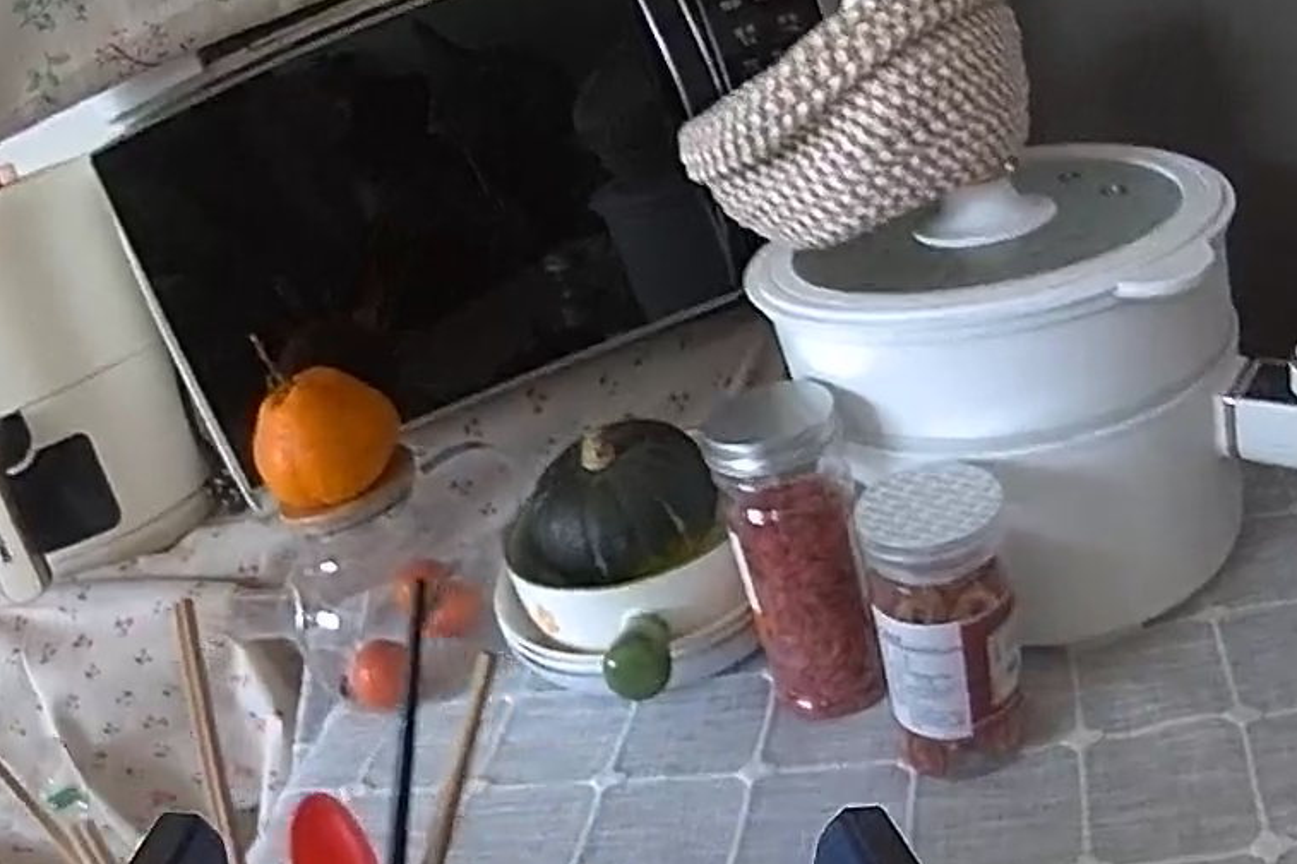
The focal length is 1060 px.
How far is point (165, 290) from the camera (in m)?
0.589
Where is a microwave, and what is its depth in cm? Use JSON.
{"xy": [429, 180], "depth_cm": 58.9}
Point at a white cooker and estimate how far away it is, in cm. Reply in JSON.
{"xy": [1037, 328], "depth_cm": 34.8}
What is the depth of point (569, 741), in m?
0.519
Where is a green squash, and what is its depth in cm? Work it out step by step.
Position in the image: (619, 504)
Opposite edges: (584, 434), (630, 582)
Size in pixels = √((630 - 584)² + (582 - 434)²) = 155 px
True size ≈ 7.8 cm
Distance from the camera = focal length × true size / size in pixels = 1060 × 7.8 / 155 = 53.3 cm
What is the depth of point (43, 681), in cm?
68.6
